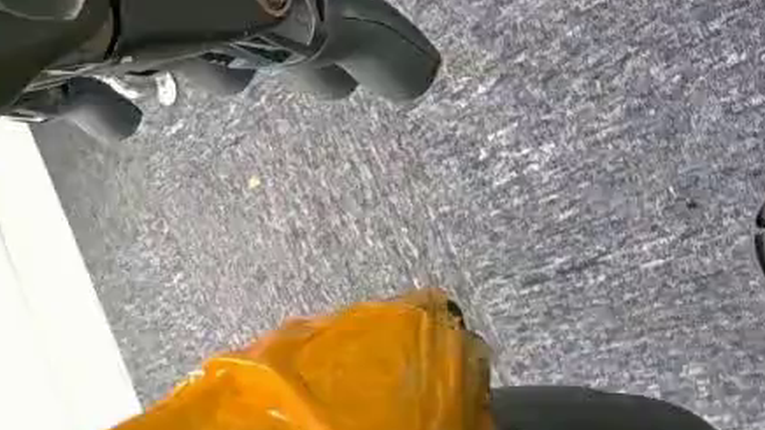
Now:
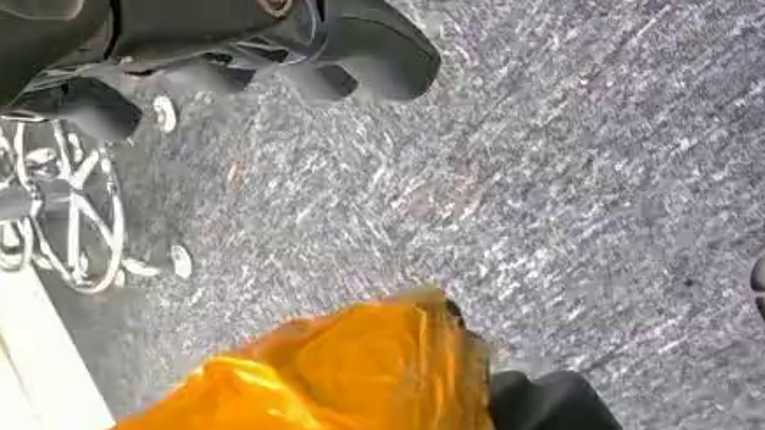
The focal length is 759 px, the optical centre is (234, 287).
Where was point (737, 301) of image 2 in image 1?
[735, 231]
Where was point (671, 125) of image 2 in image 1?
[724, 35]
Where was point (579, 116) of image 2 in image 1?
[627, 7]
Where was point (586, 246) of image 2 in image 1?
[597, 149]
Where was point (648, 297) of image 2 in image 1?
[646, 212]
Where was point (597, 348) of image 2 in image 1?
[580, 252]
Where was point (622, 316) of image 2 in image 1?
[613, 226]
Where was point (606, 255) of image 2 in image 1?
[614, 161]
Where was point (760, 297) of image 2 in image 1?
[761, 233]
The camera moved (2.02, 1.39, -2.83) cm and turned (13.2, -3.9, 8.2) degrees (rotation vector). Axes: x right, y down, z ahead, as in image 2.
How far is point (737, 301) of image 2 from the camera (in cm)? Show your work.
Match in image 1: (735, 231)
Lens distortion: small
Corrected for the turn = (735, 231) rotated by (-13.2, 3.9, -8.2) degrees = (811, 329)
Disparity in x = 811 - 737 = 74 px
Pixels from centre = 811 - 234 = 577 px
Depth = (focal length * move right - pixels from centre * move ahead) / disparity = (759 * 2.02 - 577 * (-2.83)) / 74 = (1533.18 - (-1632.91)) / 74 = 3166.09 / 74 = 42.8 cm
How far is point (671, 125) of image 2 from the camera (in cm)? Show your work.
Match in image 1: (724, 35)
Lens distortion: small
Corrected for the turn = (724, 35) rotated by (-13.2, 3.9, -8.2) degrees = (740, 142)
Disparity in x = 740 - 671 = 69 px
Pixels from centre = 740 - 234 = 506 px
Depth = (focal length * move right - pixels from centre * move ahead) / disparity = (759 * 2.02 - 506 * (-2.83)) / 69 = (1533.18 - (-1431.98)) / 69 = 2965.16 / 69 = 43.0 cm
